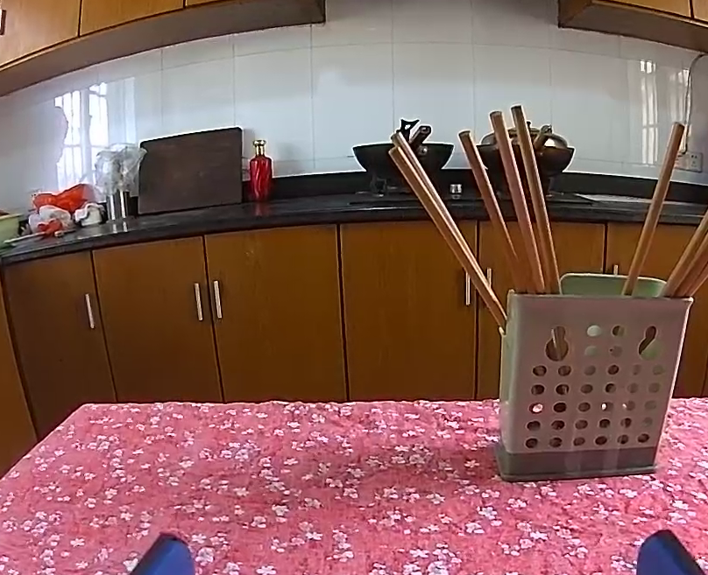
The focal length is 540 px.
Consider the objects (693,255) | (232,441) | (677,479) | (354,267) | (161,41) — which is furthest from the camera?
(161,41)

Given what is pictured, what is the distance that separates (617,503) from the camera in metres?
0.309

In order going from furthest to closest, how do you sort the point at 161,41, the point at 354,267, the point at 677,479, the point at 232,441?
1. the point at 161,41
2. the point at 354,267
3. the point at 232,441
4. the point at 677,479

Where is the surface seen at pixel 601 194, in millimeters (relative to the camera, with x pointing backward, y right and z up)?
(-1871, 915, 383)

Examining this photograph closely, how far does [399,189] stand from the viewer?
1636mm

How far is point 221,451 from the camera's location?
420 millimetres

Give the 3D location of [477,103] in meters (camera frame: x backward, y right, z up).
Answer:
(-1.843, 0.425, 0.681)

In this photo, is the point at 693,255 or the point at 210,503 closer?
the point at 693,255

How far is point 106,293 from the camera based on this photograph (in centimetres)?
147.5

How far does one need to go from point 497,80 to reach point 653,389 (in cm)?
173.9

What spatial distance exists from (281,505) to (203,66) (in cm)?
189.8

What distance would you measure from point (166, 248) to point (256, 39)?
0.920 meters

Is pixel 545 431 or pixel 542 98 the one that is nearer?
pixel 545 431

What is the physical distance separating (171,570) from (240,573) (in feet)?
0.675

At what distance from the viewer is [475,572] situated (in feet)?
0.856

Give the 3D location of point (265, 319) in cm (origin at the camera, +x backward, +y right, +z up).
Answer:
(-146.8, -24.4, -8.2)

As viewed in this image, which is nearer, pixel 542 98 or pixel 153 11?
pixel 153 11

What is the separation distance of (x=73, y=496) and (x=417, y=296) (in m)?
1.160

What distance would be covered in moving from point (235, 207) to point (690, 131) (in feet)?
5.717

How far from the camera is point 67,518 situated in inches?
12.74

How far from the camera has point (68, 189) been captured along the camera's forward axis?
190.6 cm

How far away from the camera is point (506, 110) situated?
1.843 m

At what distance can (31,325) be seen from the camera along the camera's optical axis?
151.3cm
